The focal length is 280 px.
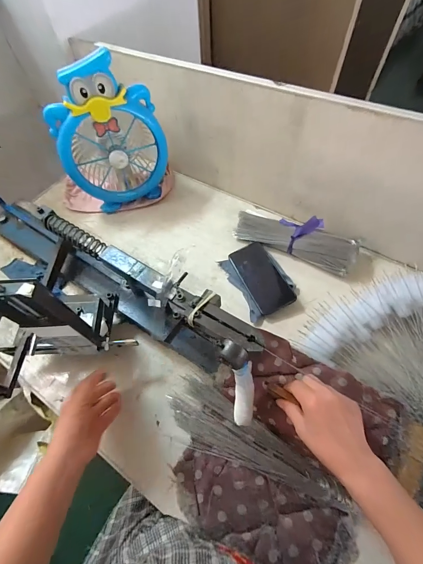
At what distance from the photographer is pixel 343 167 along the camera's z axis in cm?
52.1

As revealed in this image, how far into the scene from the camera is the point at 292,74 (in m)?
1.17

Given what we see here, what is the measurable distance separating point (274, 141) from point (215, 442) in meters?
0.56

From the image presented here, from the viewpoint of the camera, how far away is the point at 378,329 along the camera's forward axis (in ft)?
1.62

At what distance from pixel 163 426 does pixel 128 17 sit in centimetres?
115.5

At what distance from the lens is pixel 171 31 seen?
3.081 ft

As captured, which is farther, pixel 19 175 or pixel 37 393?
pixel 19 175

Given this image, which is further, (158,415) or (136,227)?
(136,227)

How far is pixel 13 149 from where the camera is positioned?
0.96m

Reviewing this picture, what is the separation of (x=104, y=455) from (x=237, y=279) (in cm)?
39.0

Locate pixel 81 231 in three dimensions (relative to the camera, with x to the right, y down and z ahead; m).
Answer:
(-0.225, -0.087, 0.477)

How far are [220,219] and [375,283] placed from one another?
0.36 m

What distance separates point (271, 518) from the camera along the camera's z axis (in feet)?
1.25

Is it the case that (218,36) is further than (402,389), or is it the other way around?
(218,36)

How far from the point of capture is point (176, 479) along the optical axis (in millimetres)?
411

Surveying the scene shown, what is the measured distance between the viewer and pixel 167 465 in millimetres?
427

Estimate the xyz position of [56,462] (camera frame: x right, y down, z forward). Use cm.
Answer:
(-18.9, 22.0, 33.7)

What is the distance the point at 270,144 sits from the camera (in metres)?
0.57

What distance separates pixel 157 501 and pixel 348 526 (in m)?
0.27

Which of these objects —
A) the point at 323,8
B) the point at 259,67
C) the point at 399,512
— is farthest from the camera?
the point at 259,67

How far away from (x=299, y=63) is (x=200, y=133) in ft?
2.70

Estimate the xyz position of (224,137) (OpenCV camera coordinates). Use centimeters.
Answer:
(2.9, -32.5, 62.2)

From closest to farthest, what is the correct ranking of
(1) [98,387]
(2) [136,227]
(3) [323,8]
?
(1) [98,387] → (2) [136,227] → (3) [323,8]
